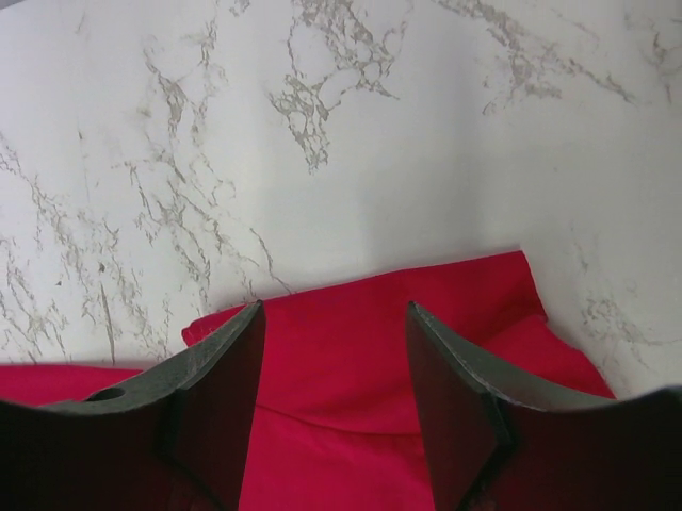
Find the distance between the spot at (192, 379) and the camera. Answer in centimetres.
Roughly 8.3 centimetres
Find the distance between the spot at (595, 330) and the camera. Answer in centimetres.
Roughly 18.5 centimetres
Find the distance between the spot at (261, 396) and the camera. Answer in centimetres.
Roughly 22.8 centimetres
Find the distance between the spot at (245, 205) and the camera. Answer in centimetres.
Roughly 22.8 centimetres
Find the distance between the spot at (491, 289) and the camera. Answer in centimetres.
Roughly 18.9 centimetres
